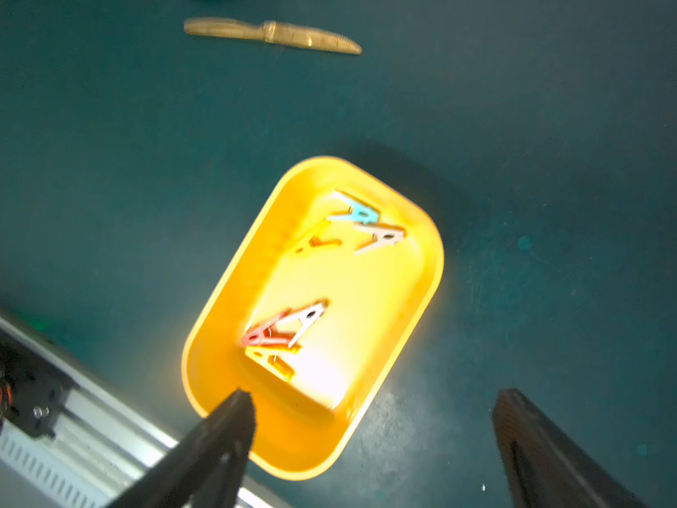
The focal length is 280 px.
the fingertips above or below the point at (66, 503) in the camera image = above
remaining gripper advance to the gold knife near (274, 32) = 0.361 m
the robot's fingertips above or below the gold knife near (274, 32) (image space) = below
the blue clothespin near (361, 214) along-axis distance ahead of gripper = 0.238 m
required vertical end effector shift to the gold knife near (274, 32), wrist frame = up 0.156 m
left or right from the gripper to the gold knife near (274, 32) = left
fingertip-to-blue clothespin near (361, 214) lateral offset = left 0.006 m
